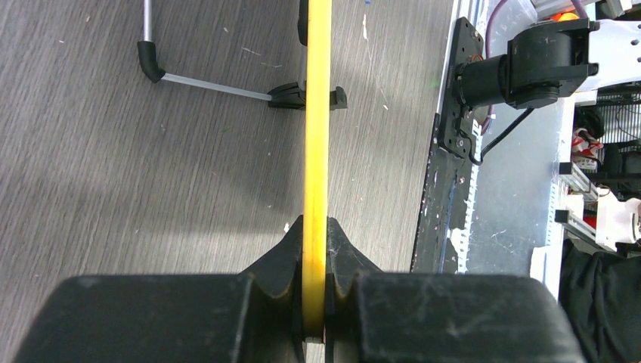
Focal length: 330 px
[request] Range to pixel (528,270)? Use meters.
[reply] 0.647 m
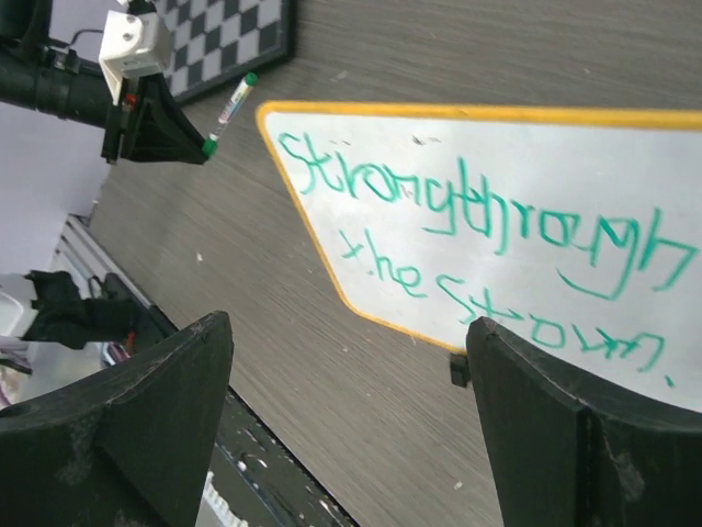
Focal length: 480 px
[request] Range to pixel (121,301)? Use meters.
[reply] 0.688 m
